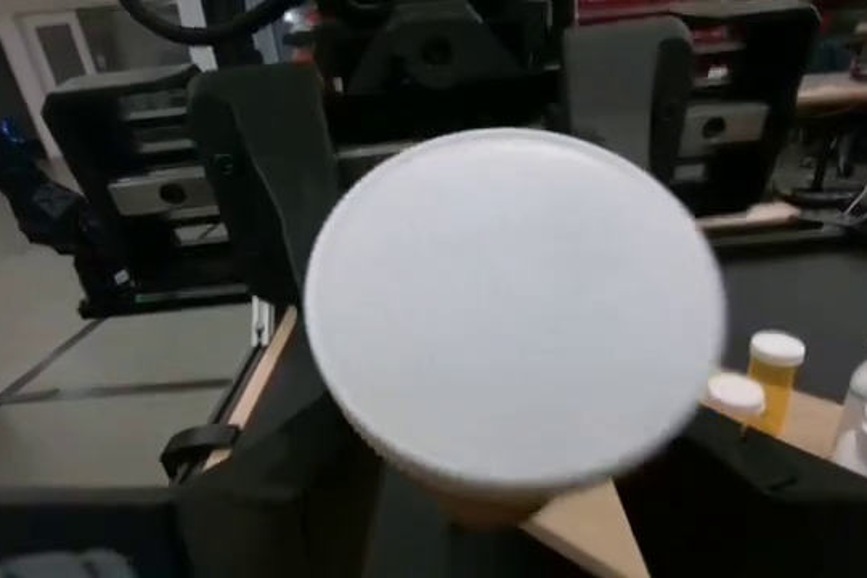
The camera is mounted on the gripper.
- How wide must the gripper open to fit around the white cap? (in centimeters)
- 4.6 centimetres.
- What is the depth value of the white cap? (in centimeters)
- 5.8 centimetres.
